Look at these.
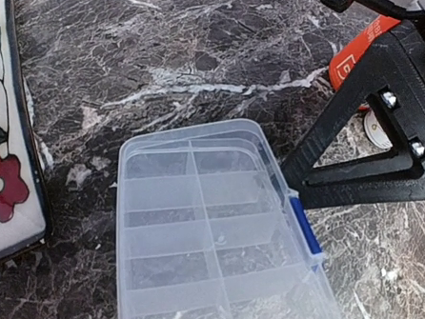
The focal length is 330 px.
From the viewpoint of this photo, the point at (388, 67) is 97 mm away.
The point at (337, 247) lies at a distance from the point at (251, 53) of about 150 mm.
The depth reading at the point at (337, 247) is 202 mm.
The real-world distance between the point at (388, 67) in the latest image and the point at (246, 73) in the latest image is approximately 133 mm.
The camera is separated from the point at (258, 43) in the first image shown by 234 mm.
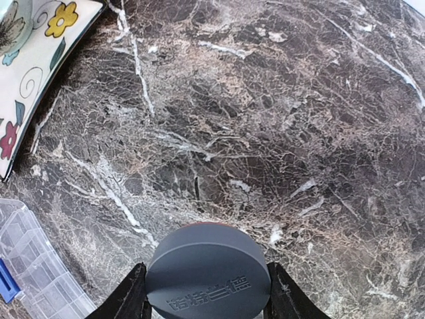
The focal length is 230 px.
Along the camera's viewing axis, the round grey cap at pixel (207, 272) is 77 mm out.
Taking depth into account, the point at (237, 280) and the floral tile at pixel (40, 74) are 245 mm apart.
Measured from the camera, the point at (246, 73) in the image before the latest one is 223 mm away.
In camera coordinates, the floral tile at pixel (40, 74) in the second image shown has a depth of 177 mm.
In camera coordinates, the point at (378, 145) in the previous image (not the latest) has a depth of 230 mm.
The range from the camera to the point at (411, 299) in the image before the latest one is 205 mm.
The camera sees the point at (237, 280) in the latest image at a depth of 77 mm.
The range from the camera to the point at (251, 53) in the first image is 229 mm.
